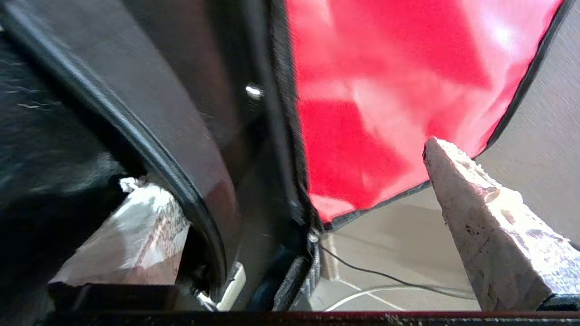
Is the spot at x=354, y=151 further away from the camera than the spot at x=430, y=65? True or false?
true
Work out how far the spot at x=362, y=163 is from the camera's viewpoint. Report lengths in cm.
21.7 cm
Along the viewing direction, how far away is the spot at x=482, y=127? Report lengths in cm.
21.5 cm
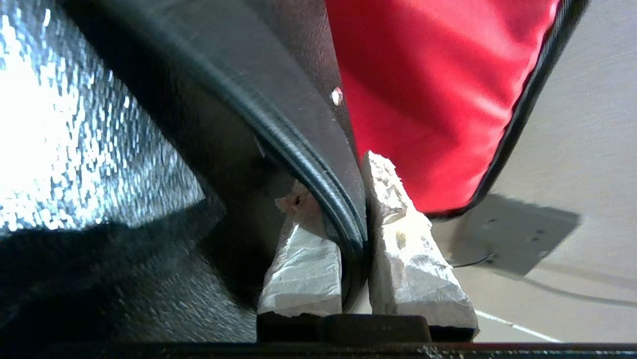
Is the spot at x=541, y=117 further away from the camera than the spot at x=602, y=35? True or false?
true
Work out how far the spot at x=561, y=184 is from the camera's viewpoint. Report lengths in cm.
26.3 cm
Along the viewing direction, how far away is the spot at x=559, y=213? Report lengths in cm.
29.2 cm
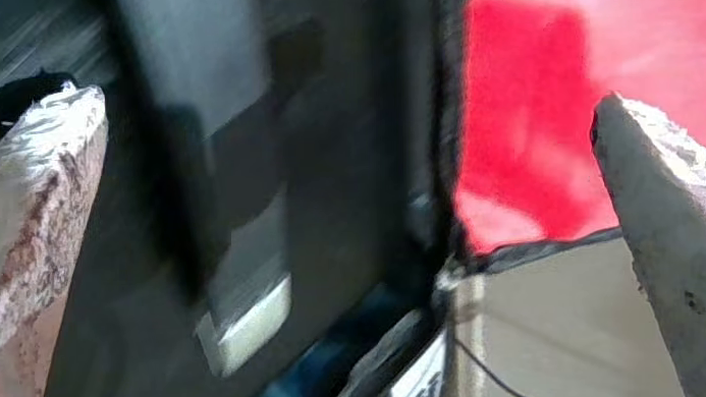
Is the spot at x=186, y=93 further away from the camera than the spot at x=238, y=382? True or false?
false
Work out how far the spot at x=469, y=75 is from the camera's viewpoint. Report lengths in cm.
23.8 cm
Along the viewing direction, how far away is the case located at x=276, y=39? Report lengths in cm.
16.5 cm
